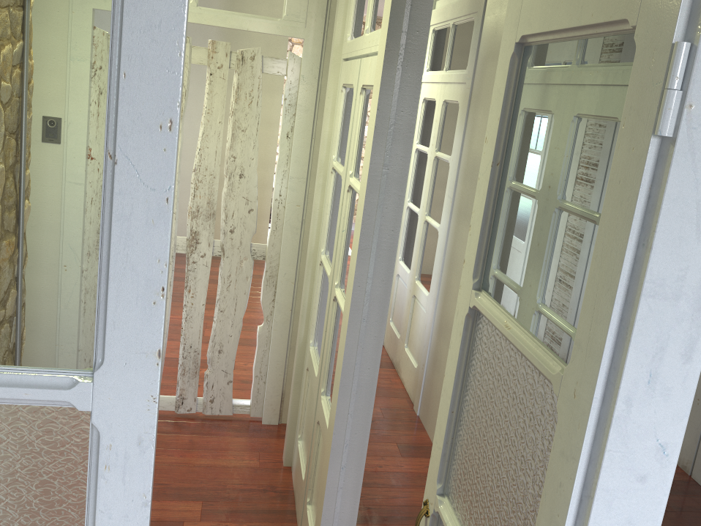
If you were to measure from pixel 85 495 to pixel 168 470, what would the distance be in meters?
2.73

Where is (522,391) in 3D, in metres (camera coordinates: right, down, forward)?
(0.27, 0.20, 1.02)

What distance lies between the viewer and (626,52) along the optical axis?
2.64 ft

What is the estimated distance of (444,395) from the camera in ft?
4.35

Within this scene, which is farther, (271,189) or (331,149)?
(271,189)

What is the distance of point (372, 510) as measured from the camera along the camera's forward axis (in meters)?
3.20

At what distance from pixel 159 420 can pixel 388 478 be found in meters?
1.33

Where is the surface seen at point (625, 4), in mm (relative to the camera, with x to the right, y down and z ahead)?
(340, -319, 786)

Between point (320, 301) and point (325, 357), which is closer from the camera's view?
point (325, 357)

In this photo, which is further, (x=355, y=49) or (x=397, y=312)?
(x=397, y=312)

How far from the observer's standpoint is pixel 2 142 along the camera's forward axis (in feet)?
2.03

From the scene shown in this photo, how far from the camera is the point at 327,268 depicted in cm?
283

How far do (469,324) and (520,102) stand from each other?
422 mm

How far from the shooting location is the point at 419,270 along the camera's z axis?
450cm

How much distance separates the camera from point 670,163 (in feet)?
2.31

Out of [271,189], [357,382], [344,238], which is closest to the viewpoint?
[357,382]

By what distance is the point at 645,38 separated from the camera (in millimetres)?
741

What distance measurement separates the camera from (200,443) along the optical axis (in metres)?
3.55

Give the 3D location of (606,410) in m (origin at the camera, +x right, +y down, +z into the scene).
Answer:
(0.31, 0.18, 0.79)

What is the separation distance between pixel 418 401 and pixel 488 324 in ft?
10.2

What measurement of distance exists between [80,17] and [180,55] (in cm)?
10

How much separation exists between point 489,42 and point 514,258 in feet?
8.82

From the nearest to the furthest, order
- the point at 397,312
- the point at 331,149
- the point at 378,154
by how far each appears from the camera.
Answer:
the point at 378,154 < the point at 331,149 < the point at 397,312
